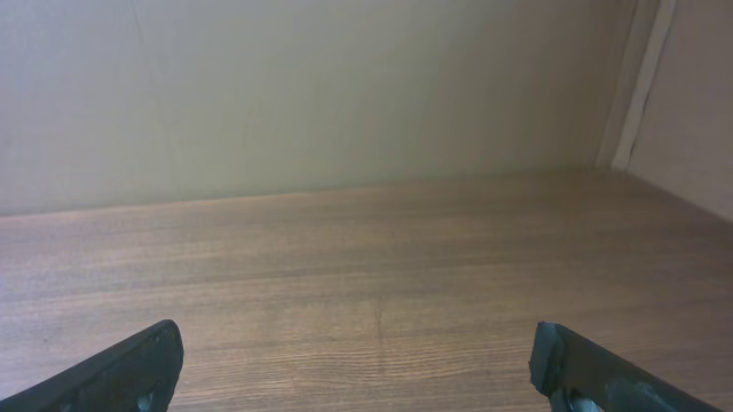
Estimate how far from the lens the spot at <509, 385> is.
Its depth is about 28.5 centimeters.

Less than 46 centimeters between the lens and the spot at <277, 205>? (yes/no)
no

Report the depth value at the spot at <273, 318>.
It's roughly 36.2 centimeters from the lens.

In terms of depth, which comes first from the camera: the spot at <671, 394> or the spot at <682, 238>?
The closer one is the spot at <671, 394>.

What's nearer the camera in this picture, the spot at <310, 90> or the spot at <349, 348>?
That's the spot at <349, 348>.

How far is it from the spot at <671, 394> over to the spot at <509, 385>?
I get 25.7 centimeters.

